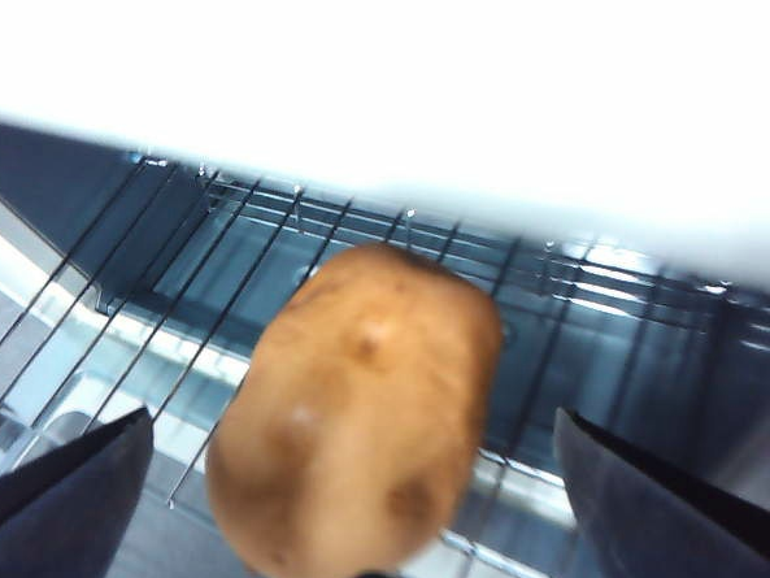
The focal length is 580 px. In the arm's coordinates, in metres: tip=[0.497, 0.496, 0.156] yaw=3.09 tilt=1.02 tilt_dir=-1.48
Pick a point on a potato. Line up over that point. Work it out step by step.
Potato: at (355, 416)
Spot straight below the gripper: (364, 422)
Error right in the picture ≈ 0.002 m
Error up in the picture ≈ -0.006 m
Picture right, in the arm's axes = (cos(yaw), sin(yaw)) = (cos(3.09), sin(3.09)) = (-0.999, 0.052)
Picture up, in the arm's axes = (-sin(yaw), cos(yaw)) = (-0.052, -0.999)
Move = error right × picture right + error up × picture up = 0.002 × (-0.999, 0.052) + (-0.006) × (-0.052, -0.999) = (-0.002, 0.006) m
New position = tip + move = (0.497, 0.496) + (-0.002, 0.006) = (0.495, 0.502) m
Distance to move = √((-0.002)² + 0.006²) = 0.006 m
Lined up before the move (within 0.02 m)? 0.006 < 0.02, so yes
